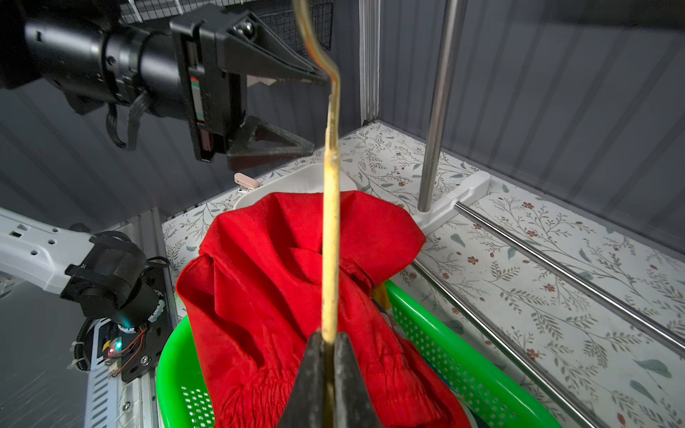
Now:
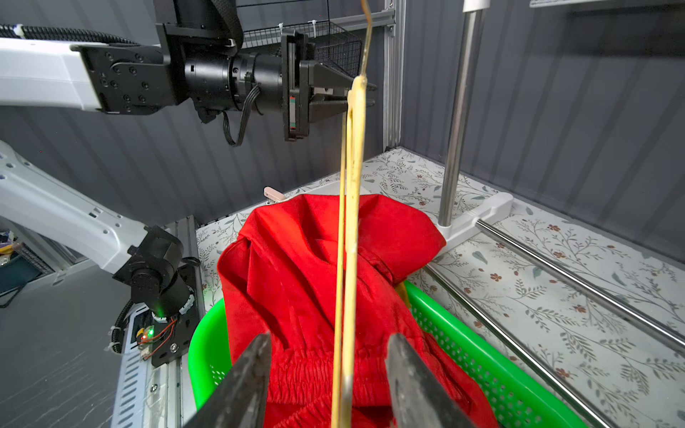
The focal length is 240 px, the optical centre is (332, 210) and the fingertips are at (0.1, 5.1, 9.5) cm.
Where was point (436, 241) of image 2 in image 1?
[416, 240]
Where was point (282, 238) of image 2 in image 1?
[249, 249]
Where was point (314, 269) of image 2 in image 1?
[287, 282]
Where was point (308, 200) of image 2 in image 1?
[278, 200]
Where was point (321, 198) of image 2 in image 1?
[294, 196]
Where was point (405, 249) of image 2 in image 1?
[384, 251]
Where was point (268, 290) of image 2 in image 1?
[238, 306]
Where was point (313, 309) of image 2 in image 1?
[287, 327]
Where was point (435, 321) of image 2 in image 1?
[415, 320]
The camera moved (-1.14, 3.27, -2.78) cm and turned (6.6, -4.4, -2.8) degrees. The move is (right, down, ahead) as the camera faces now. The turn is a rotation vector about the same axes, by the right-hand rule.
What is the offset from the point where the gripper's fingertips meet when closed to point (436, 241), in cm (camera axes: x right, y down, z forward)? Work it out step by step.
Match in image 1: (416, 240)
Lens distortion: small
Corrected for the turn = (416, 240) rotated by (-6.6, 4.4, 2.8) degrees = (437, 275)
Parallax in y = 275 - 241 = 34 px
Pixels from centre = 275 - 210 = 65 px
Depth = (focal length * move down - pixels from centre * move ahead) / parallax = (240 * 3.27 - 65 * (-2.78)) / 34 = (784.8 - (-180.7)) / 34 = 965.5 / 34 = 28.4 cm
Right of the camera ~ 12.4 cm
Down from the camera ~ 3.4 cm
From the fingertips = (right, down, depth) - fingertips = (12.4, 3.4, 28.4) - (0.1, 5.1, 9.5) = (12.3, -1.7, 18.9) cm
Between the fingers? no
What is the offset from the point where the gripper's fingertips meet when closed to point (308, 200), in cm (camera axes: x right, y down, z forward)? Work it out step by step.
Match in image 1: (278, 200)
Lens distortion: small
Corrected for the turn = (278, 200) rotated by (-6.6, 4.4, 2.8) degrees = (297, 225)
Parallax in y = 225 - 200 = 25 px
Pixels from centre = 225 - 210 = 15 px
Depth = (focal length * move down - pixels from centre * move ahead) / parallax = (240 * 3.27 - 15 * (-2.78)) / 25 = (784.8 - (-41.7)) / 25 = 826.5 / 25 = 33.1 cm
Right of the camera = (x - centre x) * depth / focal length = (308 - 332) * 33.1 / 240 = -3.3 cm
Down from the camera = (y - centre y) * depth / focal length = (200 - 210) * 33.1 / 240 = -1.4 cm
From the fingertips = (right, down, depth) - fingertips = (-3.3, -1.4, 33.1) - (0.1, 5.1, 9.5) = (-3.4, -6.5, 23.6) cm
Between the fingers? no
